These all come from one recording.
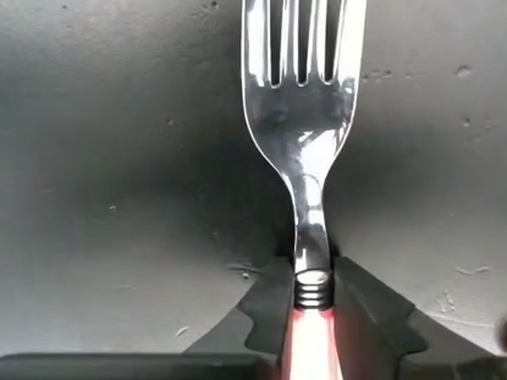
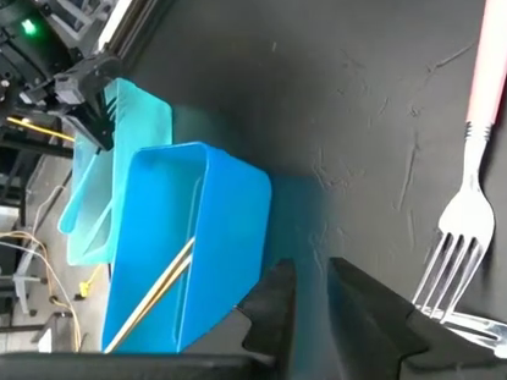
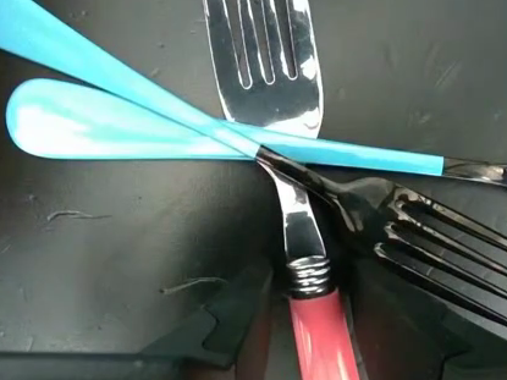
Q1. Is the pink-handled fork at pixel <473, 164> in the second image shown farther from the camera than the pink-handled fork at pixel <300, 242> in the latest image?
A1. Yes

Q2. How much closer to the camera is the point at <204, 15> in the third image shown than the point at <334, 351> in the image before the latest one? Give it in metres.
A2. 0.14

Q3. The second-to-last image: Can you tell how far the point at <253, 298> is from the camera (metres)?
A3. 0.08

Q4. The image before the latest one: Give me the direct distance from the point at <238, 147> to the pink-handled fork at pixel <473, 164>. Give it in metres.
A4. 0.20

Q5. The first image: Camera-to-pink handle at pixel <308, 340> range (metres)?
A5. 0.09

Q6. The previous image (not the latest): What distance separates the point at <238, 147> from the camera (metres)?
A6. 0.35

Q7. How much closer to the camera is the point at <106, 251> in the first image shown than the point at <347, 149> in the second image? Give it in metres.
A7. 0.15

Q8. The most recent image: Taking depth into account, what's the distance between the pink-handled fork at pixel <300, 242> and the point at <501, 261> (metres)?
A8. 0.06

